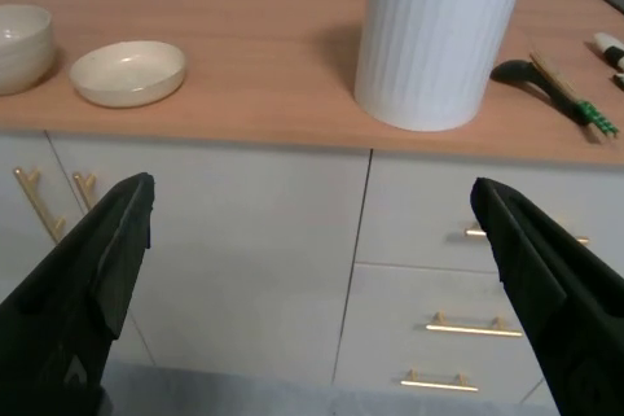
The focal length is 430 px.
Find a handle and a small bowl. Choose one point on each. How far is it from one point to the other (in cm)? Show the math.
Handle: pixel (29, 179), depth ≈ 51.4 cm
Small bowl: pixel (128, 74), depth ≈ 50.1 cm
Gap across the image ≈ 17.6 cm
Depth gap = 51.4 - 50.1 = 1.3 cm
Total distance = √(gap across the image² + depth gap²) = √(17.6² + 1.3²) = 17.6 cm
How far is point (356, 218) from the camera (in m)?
0.511
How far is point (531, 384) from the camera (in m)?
0.760
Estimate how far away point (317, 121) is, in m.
0.426
